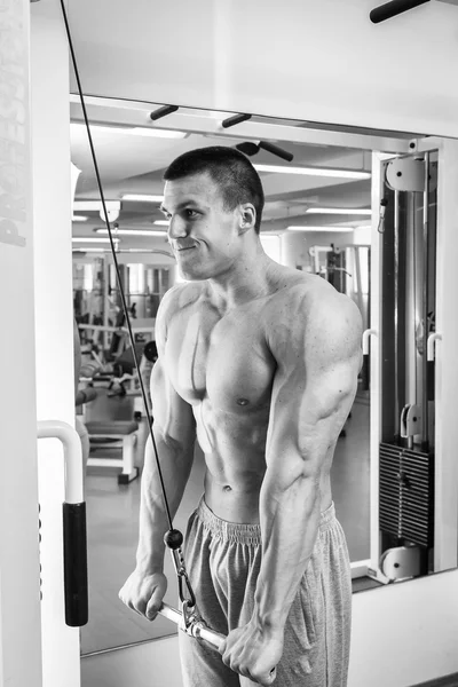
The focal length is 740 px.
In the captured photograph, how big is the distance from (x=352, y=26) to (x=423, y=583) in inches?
77.1

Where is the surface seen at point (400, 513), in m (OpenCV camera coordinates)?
(0.62, 0.62, 2.69)

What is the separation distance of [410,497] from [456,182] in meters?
1.15

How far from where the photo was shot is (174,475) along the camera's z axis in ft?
5.99

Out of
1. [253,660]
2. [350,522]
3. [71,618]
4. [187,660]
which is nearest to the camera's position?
[71,618]

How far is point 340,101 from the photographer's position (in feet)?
7.83

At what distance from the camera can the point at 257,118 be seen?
2240 millimetres

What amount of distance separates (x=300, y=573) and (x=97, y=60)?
1419mm

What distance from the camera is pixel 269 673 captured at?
1515mm

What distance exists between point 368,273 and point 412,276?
0.22 m

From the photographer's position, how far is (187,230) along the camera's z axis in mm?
1641

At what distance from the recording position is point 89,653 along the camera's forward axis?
6.98 ft

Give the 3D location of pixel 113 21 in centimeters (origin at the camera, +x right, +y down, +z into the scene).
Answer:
(-31, -87, 201)

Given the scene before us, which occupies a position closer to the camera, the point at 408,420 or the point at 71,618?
the point at 71,618

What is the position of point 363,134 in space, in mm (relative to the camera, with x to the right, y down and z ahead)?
(443, -687, 2436)

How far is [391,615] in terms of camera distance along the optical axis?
2652 millimetres

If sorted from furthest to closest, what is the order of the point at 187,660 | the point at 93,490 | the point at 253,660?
the point at 93,490, the point at 187,660, the point at 253,660

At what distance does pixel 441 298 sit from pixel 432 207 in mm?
325

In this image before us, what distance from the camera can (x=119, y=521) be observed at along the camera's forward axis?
2.10m

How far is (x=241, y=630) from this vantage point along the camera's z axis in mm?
1555

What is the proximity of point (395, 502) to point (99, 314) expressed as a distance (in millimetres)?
1327

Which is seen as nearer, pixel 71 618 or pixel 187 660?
pixel 71 618

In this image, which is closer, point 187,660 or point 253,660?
point 253,660
